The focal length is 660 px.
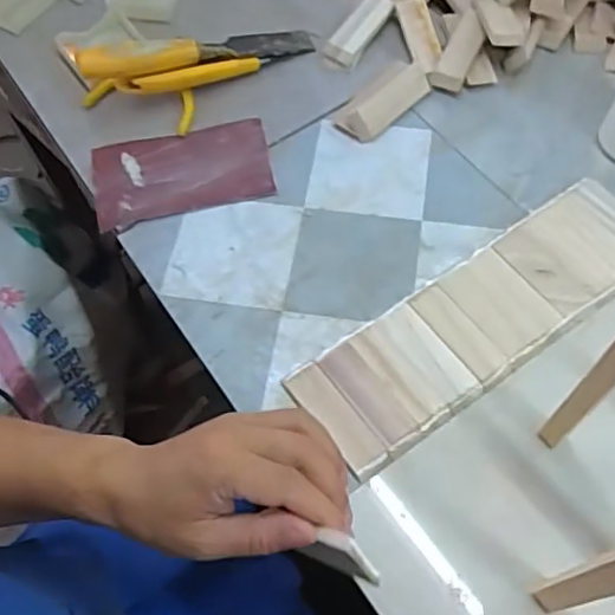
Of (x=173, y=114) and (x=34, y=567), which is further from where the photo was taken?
(x=173, y=114)

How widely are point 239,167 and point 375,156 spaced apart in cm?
12.6

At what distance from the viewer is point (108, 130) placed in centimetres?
62.7

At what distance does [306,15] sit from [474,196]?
281 millimetres

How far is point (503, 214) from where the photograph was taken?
571 millimetres

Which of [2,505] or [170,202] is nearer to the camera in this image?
[2,505]

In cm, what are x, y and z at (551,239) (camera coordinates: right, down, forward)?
(20.4, -5.7, 54.9)

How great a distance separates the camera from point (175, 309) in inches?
21.34

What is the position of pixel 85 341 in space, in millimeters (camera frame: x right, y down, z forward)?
(-320, 49, 949)

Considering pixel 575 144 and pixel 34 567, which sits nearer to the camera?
pixel 34 567

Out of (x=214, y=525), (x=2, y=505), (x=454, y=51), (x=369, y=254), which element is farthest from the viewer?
(x=454, y=51)

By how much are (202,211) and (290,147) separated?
0.109 metres

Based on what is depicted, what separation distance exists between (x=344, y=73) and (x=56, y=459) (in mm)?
450

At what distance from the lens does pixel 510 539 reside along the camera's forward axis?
0.452 m

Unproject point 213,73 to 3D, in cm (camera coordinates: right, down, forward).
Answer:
(-9.1, -22.6, 63.5)

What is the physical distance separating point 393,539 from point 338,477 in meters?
0.096

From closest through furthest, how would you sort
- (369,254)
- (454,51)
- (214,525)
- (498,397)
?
(214,525)
(498,397)
(369,254)
(454,51)

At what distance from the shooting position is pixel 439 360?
0.502 m

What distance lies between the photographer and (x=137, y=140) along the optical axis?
0.624 meters

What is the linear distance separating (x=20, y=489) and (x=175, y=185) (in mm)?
299

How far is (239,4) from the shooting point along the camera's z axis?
2.353 ft

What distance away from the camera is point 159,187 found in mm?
594

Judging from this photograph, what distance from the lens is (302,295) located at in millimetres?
541
